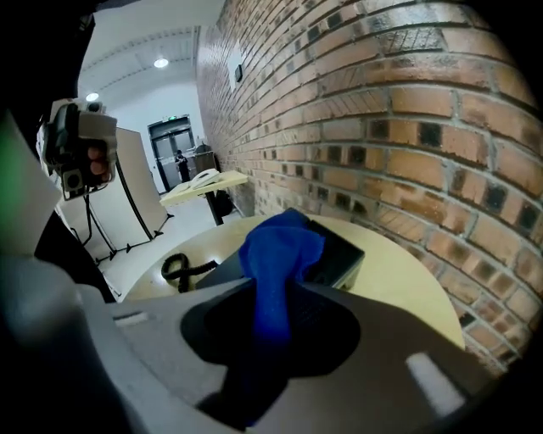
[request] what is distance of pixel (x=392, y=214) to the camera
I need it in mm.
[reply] 218 mm
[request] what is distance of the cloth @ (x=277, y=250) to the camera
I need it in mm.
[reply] 111 mm
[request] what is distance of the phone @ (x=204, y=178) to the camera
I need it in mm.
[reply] 802 mm
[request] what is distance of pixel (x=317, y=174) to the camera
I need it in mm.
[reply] 380 mm
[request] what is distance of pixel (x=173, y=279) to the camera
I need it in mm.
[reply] 192 mm
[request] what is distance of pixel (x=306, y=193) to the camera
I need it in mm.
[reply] 461 mm
